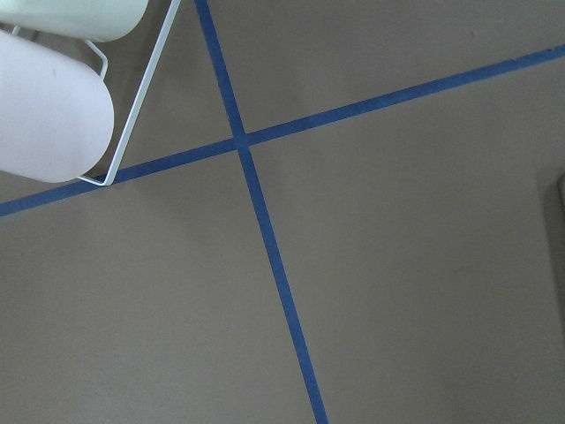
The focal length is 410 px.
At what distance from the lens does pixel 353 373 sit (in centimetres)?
34.7

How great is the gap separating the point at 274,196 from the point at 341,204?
55mm

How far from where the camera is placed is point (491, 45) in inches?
13.09

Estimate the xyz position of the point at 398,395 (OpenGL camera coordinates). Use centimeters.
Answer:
(9.9, -15.4, -35.0)

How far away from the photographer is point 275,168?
33.2 cm

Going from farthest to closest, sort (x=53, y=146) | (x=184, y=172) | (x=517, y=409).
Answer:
(x=517, y=409) → (x=184, y=172) → (x=53, y=146)

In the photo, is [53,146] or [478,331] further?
[478,331]

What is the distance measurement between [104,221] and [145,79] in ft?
0.383

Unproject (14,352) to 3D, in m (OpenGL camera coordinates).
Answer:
(-0.219, -0.112, -0.334)

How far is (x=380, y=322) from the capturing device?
34.5 centimetres

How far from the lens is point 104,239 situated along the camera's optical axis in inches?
13.01

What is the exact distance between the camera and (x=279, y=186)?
33.4 cm

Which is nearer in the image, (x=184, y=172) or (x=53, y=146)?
(x=53, y=146)

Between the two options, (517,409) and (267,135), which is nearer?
(267,135)

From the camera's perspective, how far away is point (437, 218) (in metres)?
0.341

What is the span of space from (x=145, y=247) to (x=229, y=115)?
0.127 m

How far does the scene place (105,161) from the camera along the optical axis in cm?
32.5

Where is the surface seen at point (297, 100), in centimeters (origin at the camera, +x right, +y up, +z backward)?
(1.1, 9.2, -32.9)

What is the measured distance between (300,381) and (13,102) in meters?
0.285

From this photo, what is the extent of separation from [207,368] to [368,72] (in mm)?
276

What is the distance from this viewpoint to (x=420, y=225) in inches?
13.40

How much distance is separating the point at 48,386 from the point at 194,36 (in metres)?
0.308

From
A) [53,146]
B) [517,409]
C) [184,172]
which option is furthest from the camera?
[517,409]
